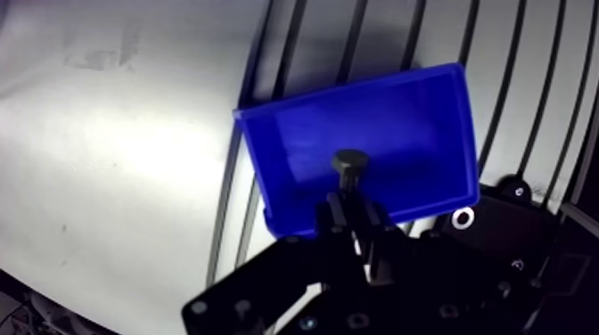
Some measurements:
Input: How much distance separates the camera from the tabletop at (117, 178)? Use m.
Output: 0.318
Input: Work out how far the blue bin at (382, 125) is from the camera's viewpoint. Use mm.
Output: 287
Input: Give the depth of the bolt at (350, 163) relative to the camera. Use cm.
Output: 16.0
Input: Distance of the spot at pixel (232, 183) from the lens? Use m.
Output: 0.320
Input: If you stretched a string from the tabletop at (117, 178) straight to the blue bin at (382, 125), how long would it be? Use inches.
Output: 10.3
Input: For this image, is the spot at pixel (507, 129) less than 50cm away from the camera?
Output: yes
